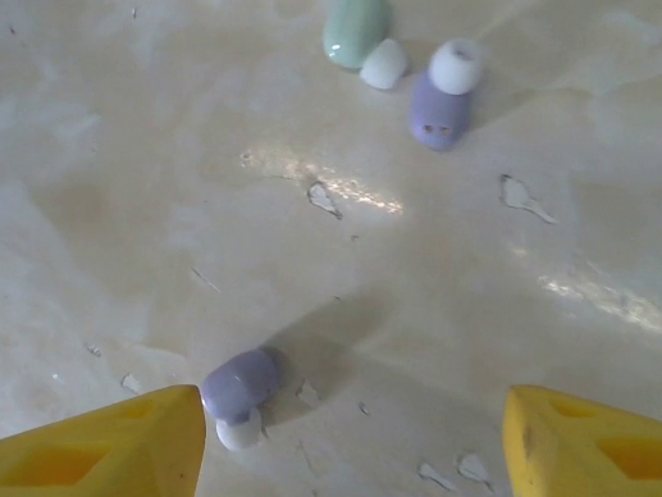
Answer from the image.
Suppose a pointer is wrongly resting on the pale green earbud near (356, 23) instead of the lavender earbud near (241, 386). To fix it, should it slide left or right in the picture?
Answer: left
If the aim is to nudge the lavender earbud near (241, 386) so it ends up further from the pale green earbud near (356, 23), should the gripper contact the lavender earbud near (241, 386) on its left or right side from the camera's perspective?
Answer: right
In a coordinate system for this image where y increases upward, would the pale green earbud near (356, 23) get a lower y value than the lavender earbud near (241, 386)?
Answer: no
